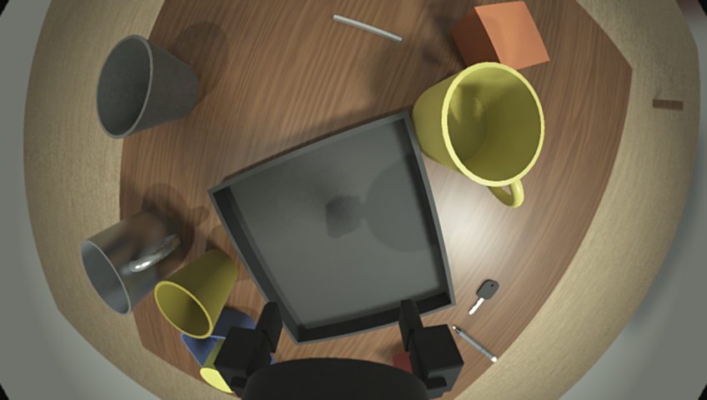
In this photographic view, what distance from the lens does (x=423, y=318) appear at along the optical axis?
0.890ft

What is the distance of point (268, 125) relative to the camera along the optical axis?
0.212m

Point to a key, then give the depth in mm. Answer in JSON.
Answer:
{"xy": [485, 292], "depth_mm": 257}

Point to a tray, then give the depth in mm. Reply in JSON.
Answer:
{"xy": [341, 232], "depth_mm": 236}

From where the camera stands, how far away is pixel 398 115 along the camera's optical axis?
7.27 inches

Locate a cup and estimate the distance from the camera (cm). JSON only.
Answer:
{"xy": [203, 287], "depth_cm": 18.4}

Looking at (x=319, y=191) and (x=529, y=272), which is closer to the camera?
(x=319, y=191)

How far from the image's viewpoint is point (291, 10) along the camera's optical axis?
0.180 metres

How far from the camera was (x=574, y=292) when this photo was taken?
138.3cm

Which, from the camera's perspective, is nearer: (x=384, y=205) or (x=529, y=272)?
(x=384, y=205)

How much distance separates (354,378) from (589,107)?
36.1cm

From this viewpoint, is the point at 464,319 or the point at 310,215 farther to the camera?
the point at 464,319

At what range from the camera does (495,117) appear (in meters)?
0.185

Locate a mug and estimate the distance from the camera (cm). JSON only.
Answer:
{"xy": [483, 127], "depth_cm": 20.4}

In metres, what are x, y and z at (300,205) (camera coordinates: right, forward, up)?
(-0.050, 0.230, -0.005)

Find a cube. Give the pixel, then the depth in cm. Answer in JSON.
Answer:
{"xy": [499, 36], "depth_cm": 13.5}

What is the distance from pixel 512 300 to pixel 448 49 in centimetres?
31.1

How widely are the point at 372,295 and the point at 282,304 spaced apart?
104mm

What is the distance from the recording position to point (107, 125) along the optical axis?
0.439 ft

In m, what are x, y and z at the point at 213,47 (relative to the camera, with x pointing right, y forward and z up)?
(-0.140, 0.188, 0.153)

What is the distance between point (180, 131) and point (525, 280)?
44.8 centimetres

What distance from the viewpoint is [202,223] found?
24.1cm
